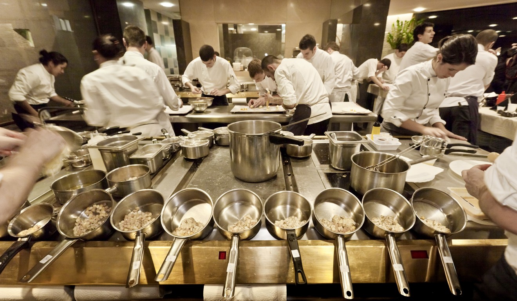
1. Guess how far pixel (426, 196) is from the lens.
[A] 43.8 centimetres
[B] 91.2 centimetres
B
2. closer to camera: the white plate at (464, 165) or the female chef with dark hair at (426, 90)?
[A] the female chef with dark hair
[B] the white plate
B
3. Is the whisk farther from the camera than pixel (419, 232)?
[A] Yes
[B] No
A
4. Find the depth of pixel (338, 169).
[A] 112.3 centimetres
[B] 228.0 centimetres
A
